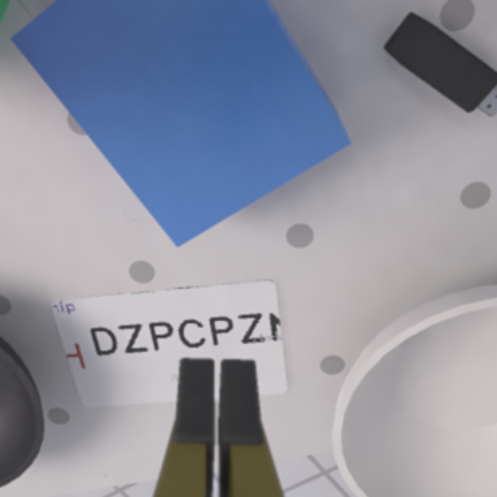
<question>Estimate the left/right move needed to align the gripper with the bowl located at x=490, y=413. Tell me briefly.</question>
<answer>Estimate: 0.110 m right.</answer>
<question>to get to the plug located at x=446, y=66, which way does the gripper go and how far on each axis
Tell me briefly.</question>
<answer>Move 0.067 m right, 0.038 m up and 0.096 m forward.</answer>
<question>Where does the card located at x=165, y=329 sit, left or right, with respect to the gripper? Tell me briefly.</question>
<answer>The answer is left.</answer>
<question>How far in front of the end effector tip, along its axis, is the bowl located at x=490, y=413? Tell me briefly.</question>
<answer>Close to 0.099 m.</answer>
<question>Lateral offset, tool tip to the point at x=351, y=200? Tell me briefly.</question>
<answer>My estimate is 0.046 m right.</answer>
<question>Compared with the jaws, is the point at x=70, y=133 on the left or the right? Tell me briefly.</question>
<answer>left</answer>
